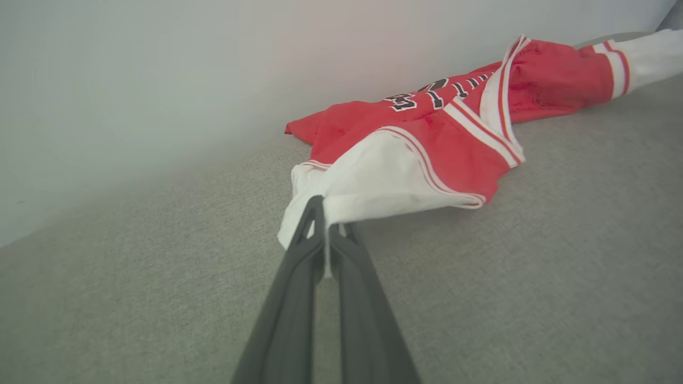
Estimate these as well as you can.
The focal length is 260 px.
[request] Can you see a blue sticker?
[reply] No
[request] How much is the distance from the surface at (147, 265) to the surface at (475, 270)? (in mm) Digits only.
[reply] 238
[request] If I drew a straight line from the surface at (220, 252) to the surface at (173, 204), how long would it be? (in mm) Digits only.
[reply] 85
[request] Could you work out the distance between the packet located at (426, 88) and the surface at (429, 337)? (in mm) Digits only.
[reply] Not visible
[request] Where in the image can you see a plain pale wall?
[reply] (133, 80)
